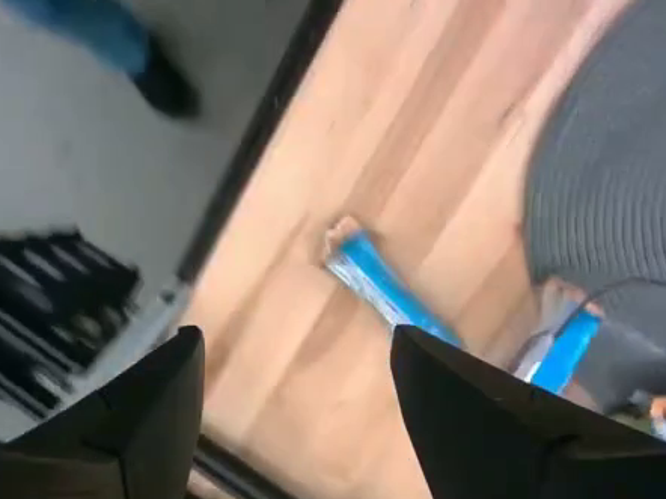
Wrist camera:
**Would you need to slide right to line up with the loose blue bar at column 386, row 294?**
yes

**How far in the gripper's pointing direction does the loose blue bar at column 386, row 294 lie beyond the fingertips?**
Still 8.6 inches.

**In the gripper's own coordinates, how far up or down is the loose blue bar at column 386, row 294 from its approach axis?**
Shift 3.3 inches down.

